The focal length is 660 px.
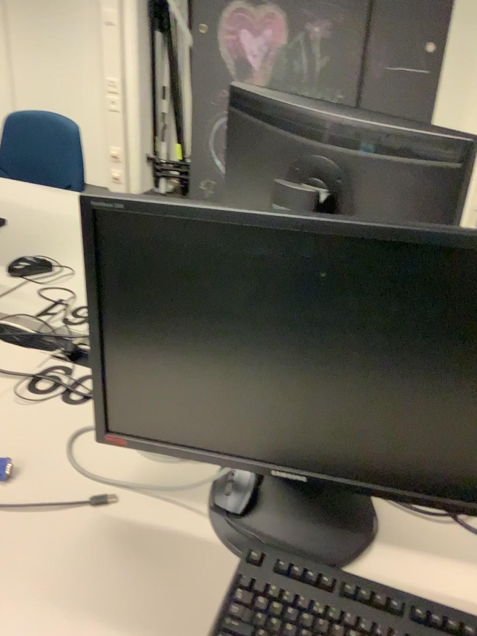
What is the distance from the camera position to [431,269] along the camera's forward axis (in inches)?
28.8

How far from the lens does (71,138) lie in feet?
7.44

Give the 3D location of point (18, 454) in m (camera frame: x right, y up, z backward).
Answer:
(-0.36, -0.22, -1.07)

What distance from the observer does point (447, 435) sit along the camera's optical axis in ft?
2.65

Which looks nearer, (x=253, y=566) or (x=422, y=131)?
(x=253, y=566)

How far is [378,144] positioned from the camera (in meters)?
1.25

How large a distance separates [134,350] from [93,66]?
3740mm

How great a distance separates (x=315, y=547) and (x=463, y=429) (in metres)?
0.27

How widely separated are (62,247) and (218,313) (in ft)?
3.52

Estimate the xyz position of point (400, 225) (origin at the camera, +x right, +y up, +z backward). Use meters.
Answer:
(0.18, 0.10, -0.74)

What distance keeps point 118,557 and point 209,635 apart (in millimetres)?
173

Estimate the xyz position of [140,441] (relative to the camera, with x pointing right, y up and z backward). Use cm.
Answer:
(-16, -20, -106)

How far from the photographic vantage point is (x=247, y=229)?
759 millimetres

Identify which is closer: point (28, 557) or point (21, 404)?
point (28, 557)

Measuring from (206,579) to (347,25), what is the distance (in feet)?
10.9

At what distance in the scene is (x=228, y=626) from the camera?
0.80 m

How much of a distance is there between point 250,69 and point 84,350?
2911mm

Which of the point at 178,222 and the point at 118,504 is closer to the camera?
the point at 178,222

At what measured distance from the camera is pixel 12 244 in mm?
1791

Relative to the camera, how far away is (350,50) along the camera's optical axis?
3591mm

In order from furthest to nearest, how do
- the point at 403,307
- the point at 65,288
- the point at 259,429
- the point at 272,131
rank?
the point at 65,288, the point at 272,131, the point at 259,429, the point at 403,307

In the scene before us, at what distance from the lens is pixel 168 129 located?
170 inches

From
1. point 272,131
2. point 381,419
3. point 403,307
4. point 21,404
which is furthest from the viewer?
point 272,131
